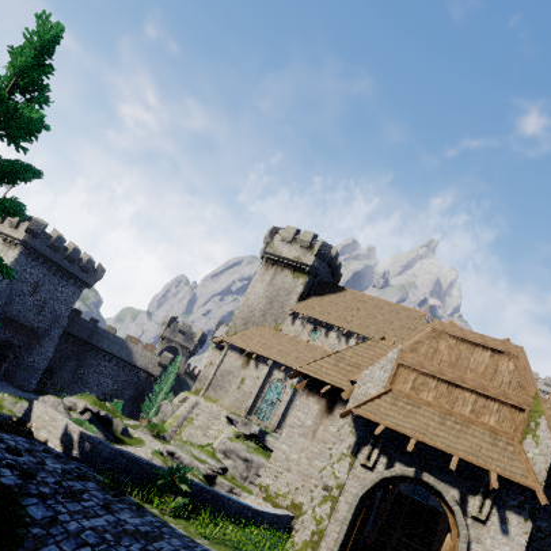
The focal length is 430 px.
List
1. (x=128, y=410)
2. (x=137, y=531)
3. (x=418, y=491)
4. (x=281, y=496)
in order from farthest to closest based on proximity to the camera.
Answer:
(x=128, y=410) → (x=418, y=491) → (x=281, y=496) → (x=137, y=531)

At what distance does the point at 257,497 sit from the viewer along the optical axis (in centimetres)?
1688

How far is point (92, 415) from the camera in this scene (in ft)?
85.9

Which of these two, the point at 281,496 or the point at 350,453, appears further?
the point at 281,496

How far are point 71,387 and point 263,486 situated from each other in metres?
50.9

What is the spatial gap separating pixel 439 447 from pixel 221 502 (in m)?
7.11

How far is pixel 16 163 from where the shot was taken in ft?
38.8

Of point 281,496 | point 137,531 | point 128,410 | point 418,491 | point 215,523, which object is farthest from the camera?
point 128,410

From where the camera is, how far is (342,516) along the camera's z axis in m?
13.0

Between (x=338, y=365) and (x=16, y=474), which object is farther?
(x=338, y=365)

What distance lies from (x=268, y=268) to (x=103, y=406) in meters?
23.3

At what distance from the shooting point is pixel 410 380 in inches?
570

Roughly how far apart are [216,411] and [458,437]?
93.2 ft

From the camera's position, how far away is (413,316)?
42622mm

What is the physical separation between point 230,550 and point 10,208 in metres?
10.0

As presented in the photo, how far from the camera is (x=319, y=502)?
13350 millimetres

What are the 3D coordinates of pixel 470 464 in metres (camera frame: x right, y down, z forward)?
(6.12, 5.97, 12.59)

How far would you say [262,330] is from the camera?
139 ft

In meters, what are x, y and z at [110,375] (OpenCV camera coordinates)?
(-22.59, 14.26, 60.86)

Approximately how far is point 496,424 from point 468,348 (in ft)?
8.75

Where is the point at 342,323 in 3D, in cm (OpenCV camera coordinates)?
(673, 496, 4185)

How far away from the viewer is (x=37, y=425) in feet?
46.3
